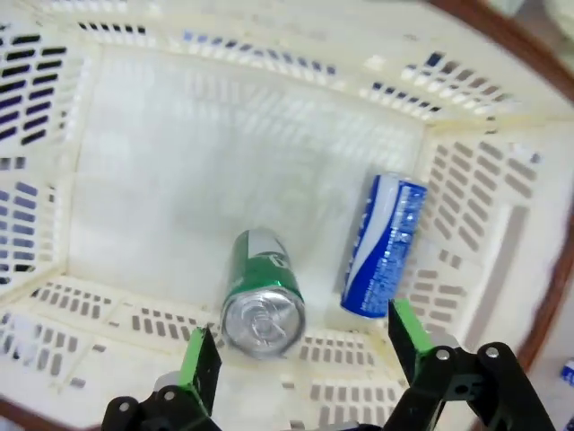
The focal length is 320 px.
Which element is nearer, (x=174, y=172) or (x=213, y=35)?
(x=213, y=35)

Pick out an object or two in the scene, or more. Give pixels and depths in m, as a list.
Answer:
- blue-and-white can (387, 243): 0.278 m

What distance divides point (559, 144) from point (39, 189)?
15.51 inches

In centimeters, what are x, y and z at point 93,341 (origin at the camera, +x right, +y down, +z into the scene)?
(-15.3, 8.4, 20.7)

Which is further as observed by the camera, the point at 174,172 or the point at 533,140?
the point at 174,172

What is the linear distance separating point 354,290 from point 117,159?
0.256 meters

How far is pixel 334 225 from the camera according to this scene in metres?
0.317

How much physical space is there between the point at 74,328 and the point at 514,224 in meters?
0.334

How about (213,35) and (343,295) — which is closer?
(213,35)

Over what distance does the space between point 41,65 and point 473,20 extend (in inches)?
11.10

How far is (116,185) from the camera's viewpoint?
0.276 m

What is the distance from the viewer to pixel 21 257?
211 millimetres

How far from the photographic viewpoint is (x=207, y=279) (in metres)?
0.311

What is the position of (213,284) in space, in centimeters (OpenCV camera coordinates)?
(-8.0, 5.1, 31.3)

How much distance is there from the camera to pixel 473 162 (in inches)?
9.18

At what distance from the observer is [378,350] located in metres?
0.311

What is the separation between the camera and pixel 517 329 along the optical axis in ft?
0.515

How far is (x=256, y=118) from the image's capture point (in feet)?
0.932
